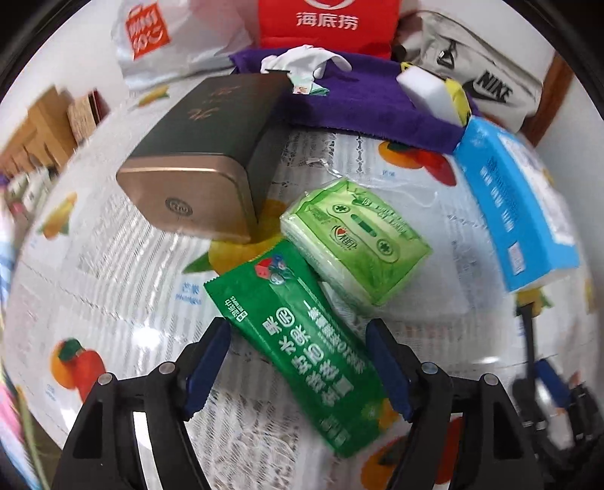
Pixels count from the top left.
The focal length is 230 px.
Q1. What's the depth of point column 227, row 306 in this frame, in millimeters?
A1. 112 millimeters.

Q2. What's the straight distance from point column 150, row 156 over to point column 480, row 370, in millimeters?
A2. 233 millimeters.

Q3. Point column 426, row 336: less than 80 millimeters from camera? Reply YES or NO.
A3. NO.

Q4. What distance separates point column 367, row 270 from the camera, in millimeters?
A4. 105 millimeters.

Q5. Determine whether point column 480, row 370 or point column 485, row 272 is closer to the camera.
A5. Point column 480, row 370.

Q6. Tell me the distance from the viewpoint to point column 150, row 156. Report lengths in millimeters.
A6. 91 millimeters.

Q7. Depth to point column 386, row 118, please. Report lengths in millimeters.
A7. 164 millimeters.

